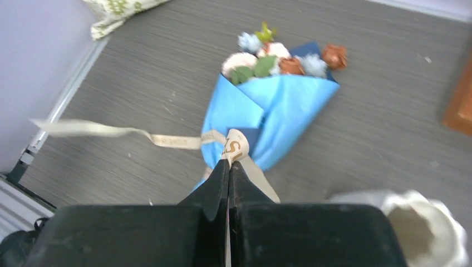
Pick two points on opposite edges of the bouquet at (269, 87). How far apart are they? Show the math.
Real size: about 21.2 cm
Edge pixels: (226, 60), (315, 116)
Size in the image = sqrt((315 - 226)^2 + (116 - 60)^2) = 105 px
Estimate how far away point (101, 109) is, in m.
0.56
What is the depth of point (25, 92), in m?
0.57
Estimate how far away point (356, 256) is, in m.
0.03
